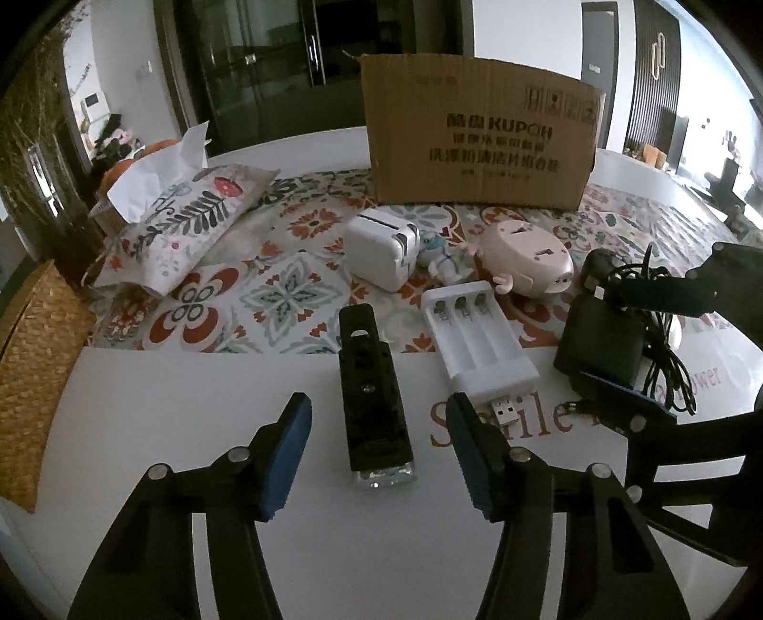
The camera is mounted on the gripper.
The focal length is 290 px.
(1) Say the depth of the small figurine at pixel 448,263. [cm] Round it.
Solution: Roughly 19 cm from the viewpoint.
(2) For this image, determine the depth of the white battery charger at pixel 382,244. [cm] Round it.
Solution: Close to 17 cm.
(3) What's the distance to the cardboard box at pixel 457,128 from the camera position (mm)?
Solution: 196 mm or so.
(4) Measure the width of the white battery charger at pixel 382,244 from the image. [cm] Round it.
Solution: 5 cm
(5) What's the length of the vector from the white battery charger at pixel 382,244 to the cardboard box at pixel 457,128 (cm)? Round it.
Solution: I'd say 13 cm.
